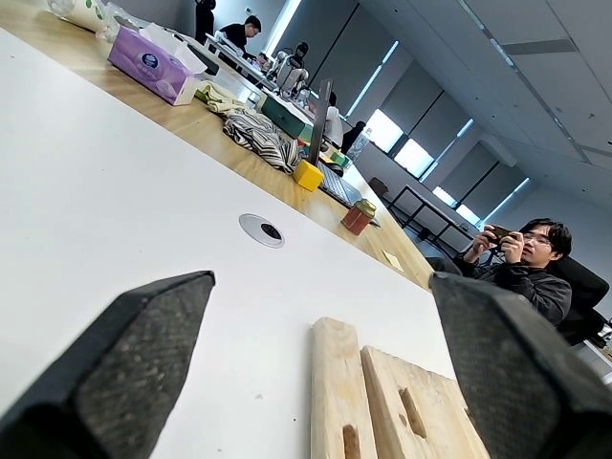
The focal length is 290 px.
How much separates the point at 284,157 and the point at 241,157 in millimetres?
148

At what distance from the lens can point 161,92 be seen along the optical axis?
50.8cm

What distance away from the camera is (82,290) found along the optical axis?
6.20 inches

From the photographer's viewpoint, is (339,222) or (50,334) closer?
(50,334)

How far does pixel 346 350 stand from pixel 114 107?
14.65 inches

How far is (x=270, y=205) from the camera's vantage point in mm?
407

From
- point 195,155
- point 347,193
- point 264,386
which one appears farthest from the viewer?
point 347,193

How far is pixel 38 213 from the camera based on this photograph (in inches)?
6.90

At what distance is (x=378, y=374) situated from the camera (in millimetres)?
216

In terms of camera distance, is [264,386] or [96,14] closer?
[264,386]

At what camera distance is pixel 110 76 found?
1.456 feet

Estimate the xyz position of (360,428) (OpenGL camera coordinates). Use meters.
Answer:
(0.027, -0.104, -0.170)

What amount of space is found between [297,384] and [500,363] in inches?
6.33

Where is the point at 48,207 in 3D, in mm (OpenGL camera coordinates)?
(-169, 29, -183)

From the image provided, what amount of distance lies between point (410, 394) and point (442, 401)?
1.68 inches

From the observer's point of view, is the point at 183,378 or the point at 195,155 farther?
the point at 195,155

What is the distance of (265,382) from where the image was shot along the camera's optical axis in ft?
0.604

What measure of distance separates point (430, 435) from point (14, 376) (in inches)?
9.09

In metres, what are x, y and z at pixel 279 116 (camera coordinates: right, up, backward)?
(-0.127, 0.489, -1.041)

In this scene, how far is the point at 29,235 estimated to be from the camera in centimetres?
16.1

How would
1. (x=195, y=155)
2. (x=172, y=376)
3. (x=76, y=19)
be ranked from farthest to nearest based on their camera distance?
(x=76, y=19)
(x=195, y=155)
(x=172, y=376)

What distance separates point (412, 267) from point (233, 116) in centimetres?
54.7

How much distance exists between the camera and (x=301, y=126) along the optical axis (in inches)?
39.51
